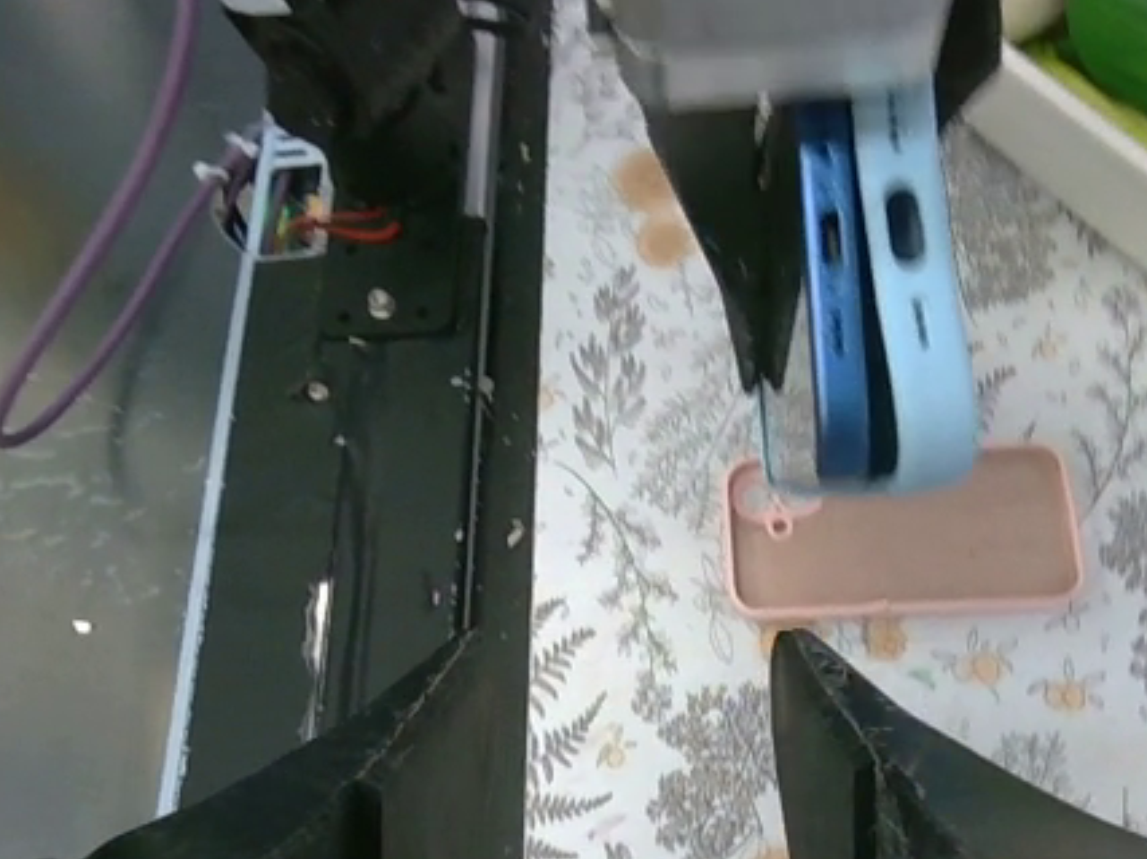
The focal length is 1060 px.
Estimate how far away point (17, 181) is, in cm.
58.9
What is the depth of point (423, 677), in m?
0.12
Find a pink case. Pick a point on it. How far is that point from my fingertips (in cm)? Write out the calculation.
Where the fingertips would meet: at (626, 661), depth ≈ 14.9 cm
Pink case: at (989, 540), depth ≈ 45.9 cm
Ahead = object depth - fingertip depth = 45.9 - 14.9 = 31.0 cm
Right of the fingertips ≈ 15.5 cm
Down from the fingertips ≈ -1.2 cm
Distance = √(ahead² + right² + down²) = √(31.0² + 15.5² + (-1.2)²) = 34.7 cm
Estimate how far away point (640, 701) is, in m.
0.45
